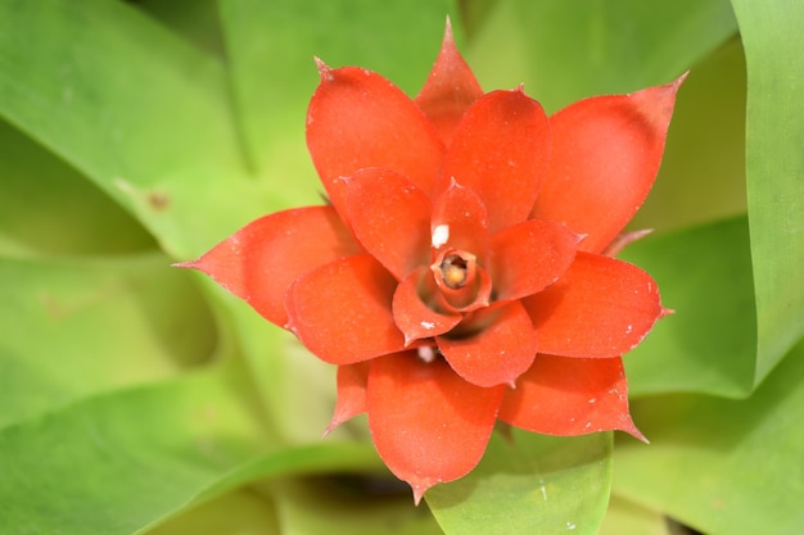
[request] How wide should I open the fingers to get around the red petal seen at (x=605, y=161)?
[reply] 21 mm, roughly.
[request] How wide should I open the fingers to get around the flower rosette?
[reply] 73 mm, roughly.
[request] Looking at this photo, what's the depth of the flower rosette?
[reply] The depth is 265 mm.
